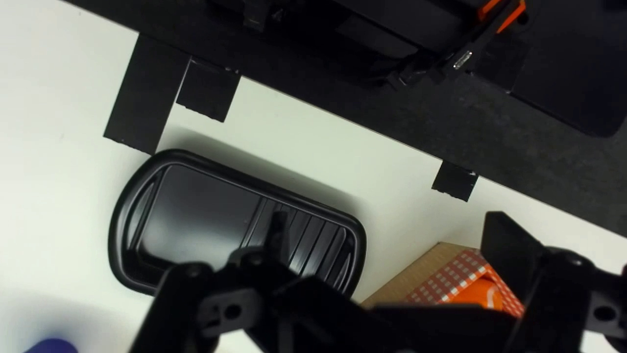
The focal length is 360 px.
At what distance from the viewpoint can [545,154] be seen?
50.00 inches

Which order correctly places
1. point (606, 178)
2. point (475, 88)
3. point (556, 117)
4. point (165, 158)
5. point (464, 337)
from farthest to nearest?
point (606, 178), point (475, 88), point (556, 117), point (165, 158), point (464, 337)

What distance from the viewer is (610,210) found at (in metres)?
1.359

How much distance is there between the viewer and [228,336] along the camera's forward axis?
416 millimetres

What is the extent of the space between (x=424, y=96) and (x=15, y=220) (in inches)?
42.51

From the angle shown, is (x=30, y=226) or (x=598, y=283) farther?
(x=30, y=226)

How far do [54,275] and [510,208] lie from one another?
1.687 ft

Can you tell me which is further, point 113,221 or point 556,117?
point 556,117

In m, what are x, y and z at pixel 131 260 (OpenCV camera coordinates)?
(-0.188, 0.085, 0.368)

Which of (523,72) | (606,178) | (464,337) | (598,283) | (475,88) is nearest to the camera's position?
(464,337)

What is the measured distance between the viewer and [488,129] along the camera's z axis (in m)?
1.219

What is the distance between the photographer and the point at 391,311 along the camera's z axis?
0.305ft

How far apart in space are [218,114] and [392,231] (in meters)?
0.232

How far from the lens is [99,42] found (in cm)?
33.2

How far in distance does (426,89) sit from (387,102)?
136 mm

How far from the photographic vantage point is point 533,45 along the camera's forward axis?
1.156 ft

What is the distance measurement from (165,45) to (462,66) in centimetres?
27.1

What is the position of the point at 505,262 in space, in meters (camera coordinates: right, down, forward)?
(0.074, 0.033, 0.140)

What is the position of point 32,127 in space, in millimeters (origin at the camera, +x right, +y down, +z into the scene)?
(-267, -48, 340)

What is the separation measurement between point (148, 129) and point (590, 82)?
45.3cm

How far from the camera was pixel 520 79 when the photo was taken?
0.360m

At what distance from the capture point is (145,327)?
8.7 centimetres
